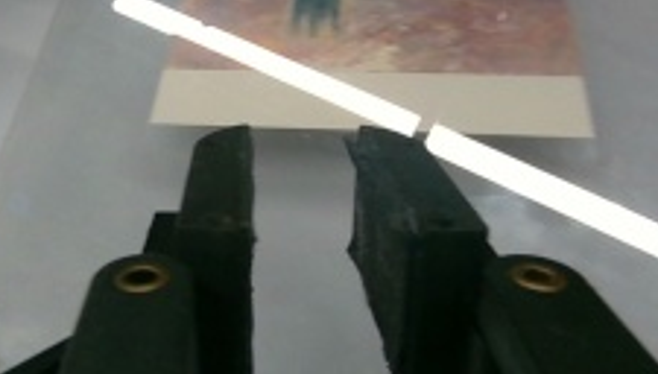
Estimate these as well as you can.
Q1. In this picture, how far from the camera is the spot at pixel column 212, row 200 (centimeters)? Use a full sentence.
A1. The camera is separated from the spot at pixel column 212, row 200 by 7.9 cm.

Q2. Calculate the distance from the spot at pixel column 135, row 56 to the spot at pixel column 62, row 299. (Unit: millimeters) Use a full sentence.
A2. The actual distance between the spot at pixel column 135, row 56 and the spot at pixel column 62, row 299 is close to 116 mm.

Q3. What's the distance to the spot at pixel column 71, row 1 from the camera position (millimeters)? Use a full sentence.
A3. In this image, the depth of the spot at pixel column 71, row 1 is roughly 287 mm.

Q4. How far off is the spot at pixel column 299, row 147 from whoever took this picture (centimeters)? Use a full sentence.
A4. The estimated depth of the spot at pixel column 299, row 147 from the camera is 22.4 cm.

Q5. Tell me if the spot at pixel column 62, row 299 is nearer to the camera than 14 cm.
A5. No.

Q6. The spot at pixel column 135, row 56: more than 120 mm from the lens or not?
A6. Yes.

